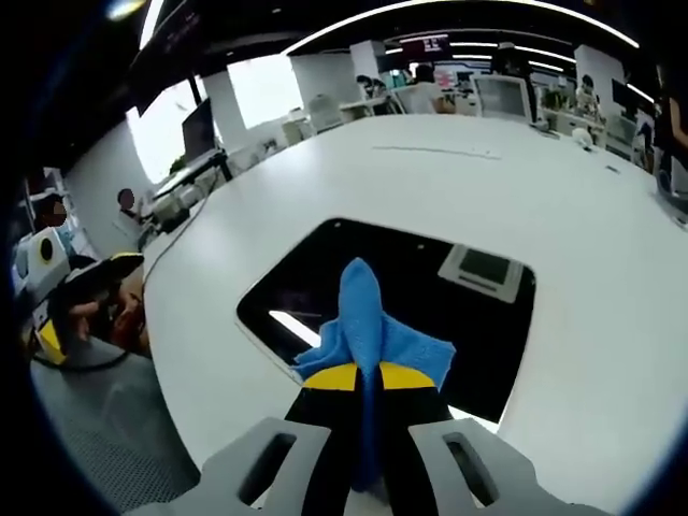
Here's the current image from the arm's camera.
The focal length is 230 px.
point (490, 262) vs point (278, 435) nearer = point (278, 435)
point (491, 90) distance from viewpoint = 1.067 m
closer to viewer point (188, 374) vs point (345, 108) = point (188, 374)
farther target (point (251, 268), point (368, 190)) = point (368, 190)
